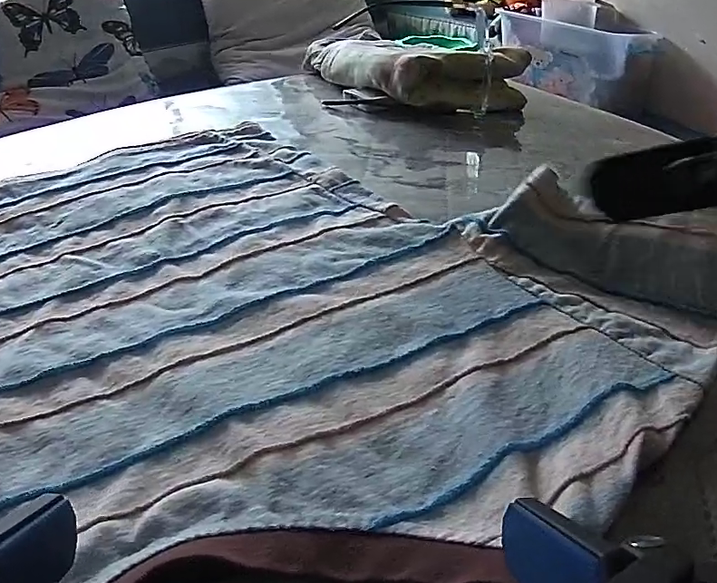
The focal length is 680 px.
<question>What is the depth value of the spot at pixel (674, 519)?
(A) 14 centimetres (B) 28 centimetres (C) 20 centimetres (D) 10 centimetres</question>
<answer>C</answer>
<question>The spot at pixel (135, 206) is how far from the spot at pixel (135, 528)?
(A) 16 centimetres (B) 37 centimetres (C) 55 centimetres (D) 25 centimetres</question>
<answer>D</answer>
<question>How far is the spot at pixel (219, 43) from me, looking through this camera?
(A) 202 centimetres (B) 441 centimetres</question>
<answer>A</answer>
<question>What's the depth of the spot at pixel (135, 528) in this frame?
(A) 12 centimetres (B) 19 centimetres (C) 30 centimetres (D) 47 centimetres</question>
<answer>B</answer>
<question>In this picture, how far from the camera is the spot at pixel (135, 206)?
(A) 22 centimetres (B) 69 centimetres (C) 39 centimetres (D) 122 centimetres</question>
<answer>C</answer>
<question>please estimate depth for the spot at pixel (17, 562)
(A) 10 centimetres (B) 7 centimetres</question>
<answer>A</answer>
